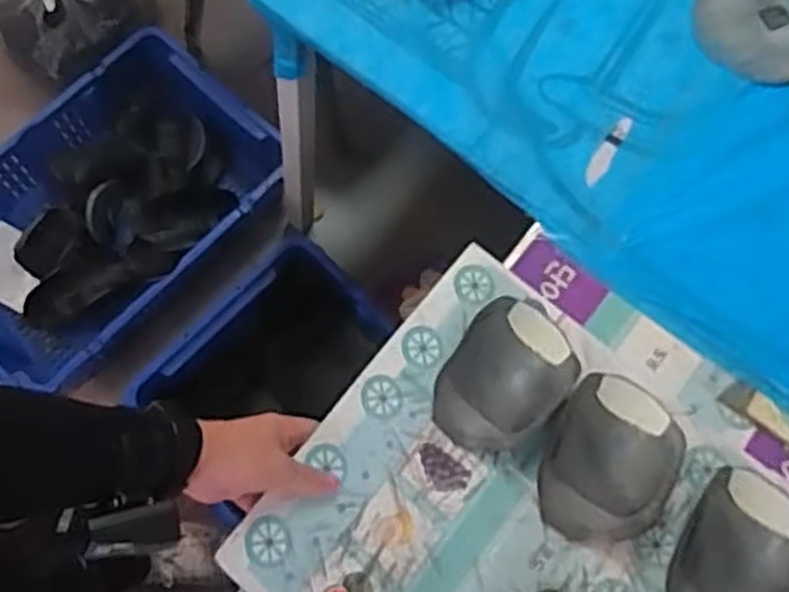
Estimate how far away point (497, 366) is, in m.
0.726
